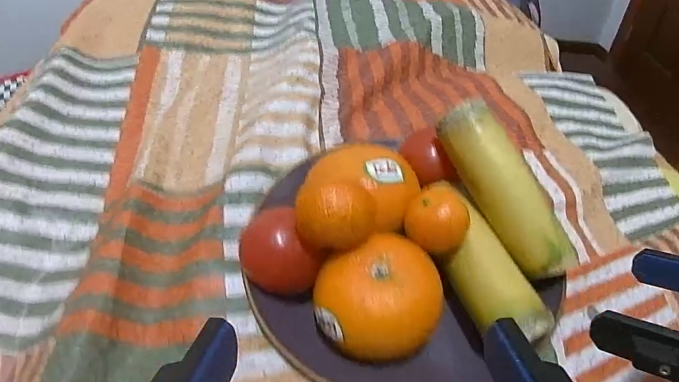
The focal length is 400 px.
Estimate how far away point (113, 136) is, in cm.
28.4
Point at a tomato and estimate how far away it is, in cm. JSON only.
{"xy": [276, 249], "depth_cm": 18.9}
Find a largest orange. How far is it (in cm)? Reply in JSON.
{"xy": [378, 295], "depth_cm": 17.2}
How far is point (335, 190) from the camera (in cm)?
17.5
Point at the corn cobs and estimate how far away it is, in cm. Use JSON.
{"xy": [501, 189], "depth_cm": 21.1}
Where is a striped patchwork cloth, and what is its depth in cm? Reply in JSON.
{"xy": [179, 163], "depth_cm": 27.6}
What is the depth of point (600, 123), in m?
0.36
